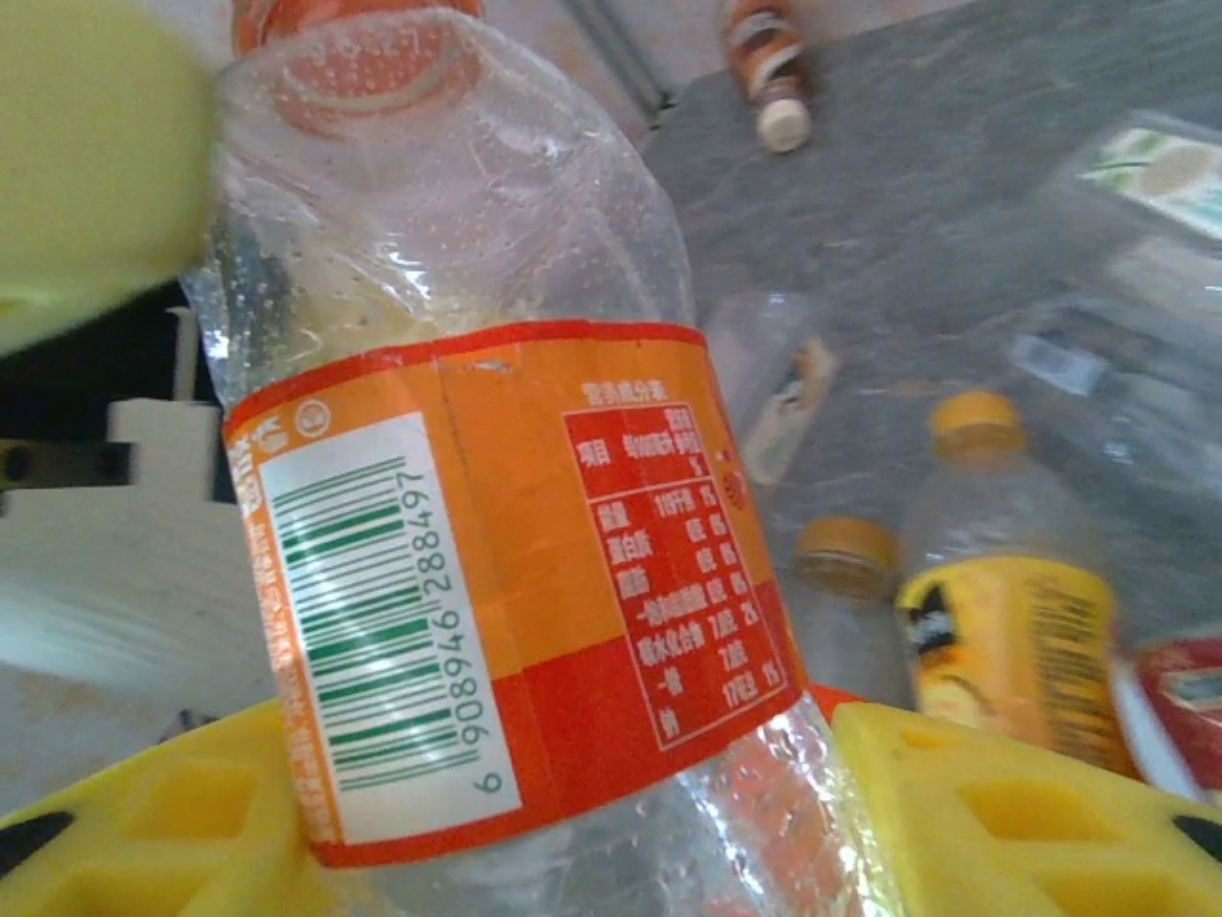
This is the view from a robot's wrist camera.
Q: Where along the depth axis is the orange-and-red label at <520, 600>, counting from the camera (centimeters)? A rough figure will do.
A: 6 centimeters.
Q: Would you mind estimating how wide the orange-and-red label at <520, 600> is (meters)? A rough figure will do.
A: 0.05 meters.
